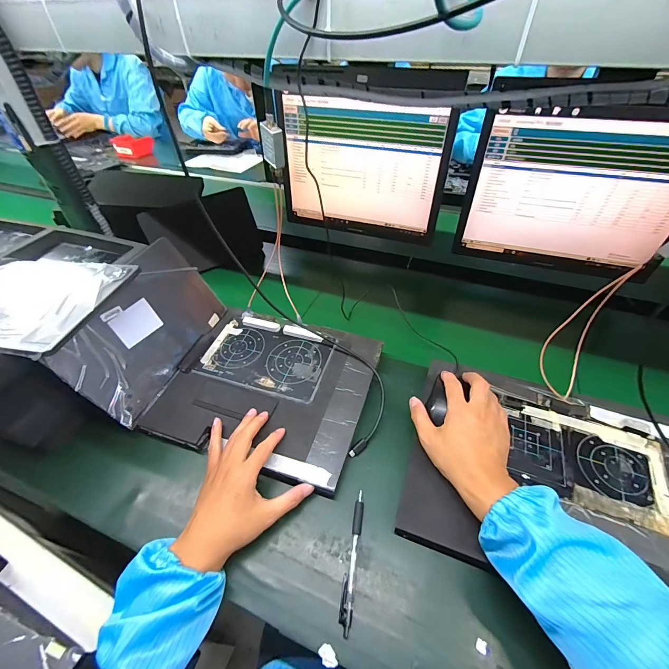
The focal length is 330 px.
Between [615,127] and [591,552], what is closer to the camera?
[591,552]

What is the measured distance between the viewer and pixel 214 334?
0.59 meters

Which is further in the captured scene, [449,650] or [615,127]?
[615,127]

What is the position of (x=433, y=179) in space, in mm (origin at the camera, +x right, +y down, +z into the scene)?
(198, -310, 659)

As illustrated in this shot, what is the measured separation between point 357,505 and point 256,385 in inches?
8.89

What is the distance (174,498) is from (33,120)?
1.935 feet

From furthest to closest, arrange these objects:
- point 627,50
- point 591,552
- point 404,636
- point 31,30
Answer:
1. point 31,30
2. point 404,636
3. point 591,552
4. point 627,50

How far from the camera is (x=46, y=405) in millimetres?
445

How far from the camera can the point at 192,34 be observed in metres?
0.36

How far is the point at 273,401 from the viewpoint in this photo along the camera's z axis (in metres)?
0.49

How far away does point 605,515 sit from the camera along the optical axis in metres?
0.38

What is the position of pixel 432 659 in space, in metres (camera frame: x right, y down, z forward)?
(0.096, 0.316, 0.320)

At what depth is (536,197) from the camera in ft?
1.99

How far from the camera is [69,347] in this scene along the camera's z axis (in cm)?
42.0

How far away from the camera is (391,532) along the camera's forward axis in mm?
400

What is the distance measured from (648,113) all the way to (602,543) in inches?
21.97

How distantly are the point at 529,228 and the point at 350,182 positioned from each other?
0.38 meters

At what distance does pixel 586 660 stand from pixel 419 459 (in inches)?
8.20

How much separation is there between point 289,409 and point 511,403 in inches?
12.73

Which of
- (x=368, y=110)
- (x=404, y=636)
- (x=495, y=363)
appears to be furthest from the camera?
(x=495, y=363)

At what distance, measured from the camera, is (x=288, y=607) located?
1.152 ft

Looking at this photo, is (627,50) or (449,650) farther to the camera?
(449,650)

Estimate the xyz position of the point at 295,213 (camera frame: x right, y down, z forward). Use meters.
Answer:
(-0.097, -0.302, 0.824)
